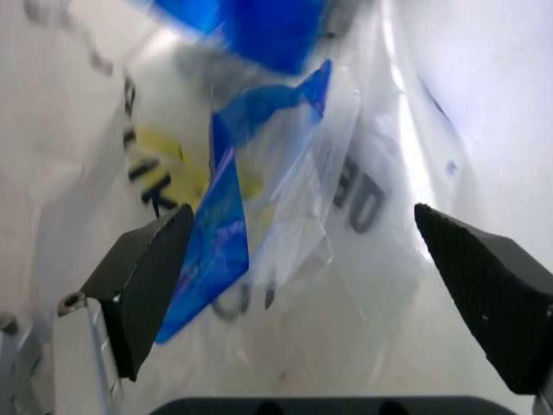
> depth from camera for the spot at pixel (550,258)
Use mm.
About 203 mm.
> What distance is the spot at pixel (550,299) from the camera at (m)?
About 0.069 m.
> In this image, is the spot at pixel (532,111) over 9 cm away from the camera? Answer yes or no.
Yes.
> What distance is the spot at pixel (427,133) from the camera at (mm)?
About 197 mm.
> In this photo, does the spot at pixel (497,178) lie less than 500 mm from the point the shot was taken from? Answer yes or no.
Yes.
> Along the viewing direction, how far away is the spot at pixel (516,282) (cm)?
About 7.6 cm.
